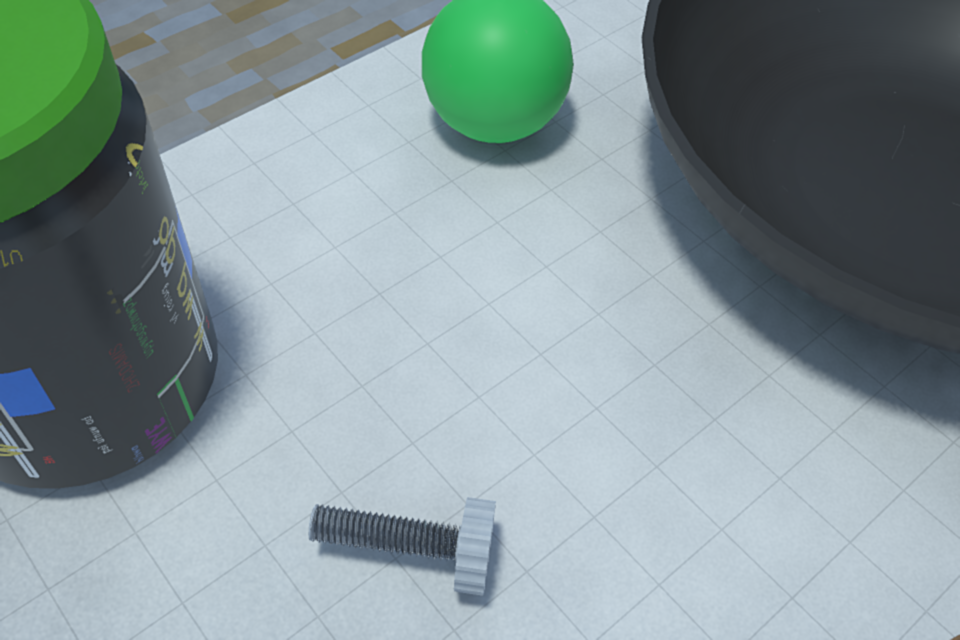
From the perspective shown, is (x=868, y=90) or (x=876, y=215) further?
(x=868, y=90)

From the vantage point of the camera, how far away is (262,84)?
154.7cm

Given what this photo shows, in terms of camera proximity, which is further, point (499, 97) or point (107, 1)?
point (107, 1)

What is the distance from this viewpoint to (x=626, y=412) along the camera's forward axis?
0.763 ft

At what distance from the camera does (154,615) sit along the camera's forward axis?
0.656 ft

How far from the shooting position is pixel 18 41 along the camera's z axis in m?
0.157

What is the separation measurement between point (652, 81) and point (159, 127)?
53.95 inches

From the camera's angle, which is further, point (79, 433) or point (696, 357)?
point (696, 357)

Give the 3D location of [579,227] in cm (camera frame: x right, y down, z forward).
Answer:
(2.7, -2.5, 26.7)

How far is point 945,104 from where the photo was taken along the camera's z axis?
29.6 cm

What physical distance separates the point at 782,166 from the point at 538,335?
0.092 m

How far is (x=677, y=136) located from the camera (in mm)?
228

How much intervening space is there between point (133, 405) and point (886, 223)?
0.654ft

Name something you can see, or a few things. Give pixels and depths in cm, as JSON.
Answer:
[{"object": "bolt", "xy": [416, 537], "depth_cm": 19.9}]

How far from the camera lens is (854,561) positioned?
0.696ft

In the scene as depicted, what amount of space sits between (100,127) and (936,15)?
25.9 cm

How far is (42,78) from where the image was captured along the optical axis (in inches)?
5.99

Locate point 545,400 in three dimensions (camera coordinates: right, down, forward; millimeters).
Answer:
(16, 19, 234)
